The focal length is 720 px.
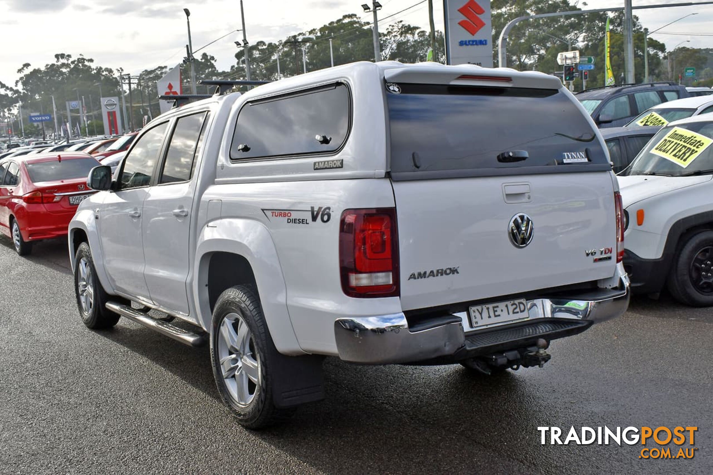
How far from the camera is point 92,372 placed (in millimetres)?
5652

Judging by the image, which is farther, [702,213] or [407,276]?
[702,213]

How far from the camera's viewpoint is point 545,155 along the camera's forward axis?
411 centimetres

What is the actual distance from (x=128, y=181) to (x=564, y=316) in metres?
3.76

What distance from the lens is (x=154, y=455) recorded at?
404 centimetres

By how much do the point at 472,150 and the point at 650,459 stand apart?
186cm

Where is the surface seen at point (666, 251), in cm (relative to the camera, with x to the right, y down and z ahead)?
(283, 13, 658)

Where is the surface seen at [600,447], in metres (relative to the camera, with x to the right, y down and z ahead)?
(1.32, 1.14, 3.90)

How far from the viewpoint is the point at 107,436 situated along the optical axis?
4.35 m

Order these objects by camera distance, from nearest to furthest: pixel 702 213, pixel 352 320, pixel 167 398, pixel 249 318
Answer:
pixel 352 320 < pixel 249 318 < pixel 167 398 < pixel 702 213

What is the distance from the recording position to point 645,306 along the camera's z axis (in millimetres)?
6855

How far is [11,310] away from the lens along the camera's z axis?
8.14m

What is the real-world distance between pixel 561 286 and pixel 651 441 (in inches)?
38.1

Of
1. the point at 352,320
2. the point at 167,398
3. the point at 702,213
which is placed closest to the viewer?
the point at 352,320

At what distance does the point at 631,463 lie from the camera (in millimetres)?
3701

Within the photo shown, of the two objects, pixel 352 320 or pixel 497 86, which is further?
pixel 497 86

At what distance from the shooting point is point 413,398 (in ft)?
15.6

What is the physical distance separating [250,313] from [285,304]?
0.37m

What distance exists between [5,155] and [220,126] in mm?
32721

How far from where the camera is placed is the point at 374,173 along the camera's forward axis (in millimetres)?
3494

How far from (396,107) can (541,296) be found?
1371mm

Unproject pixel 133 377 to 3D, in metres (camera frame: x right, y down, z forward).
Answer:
(-1.71, 1.07, 5.51)

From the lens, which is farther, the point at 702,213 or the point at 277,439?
the point at 702,213
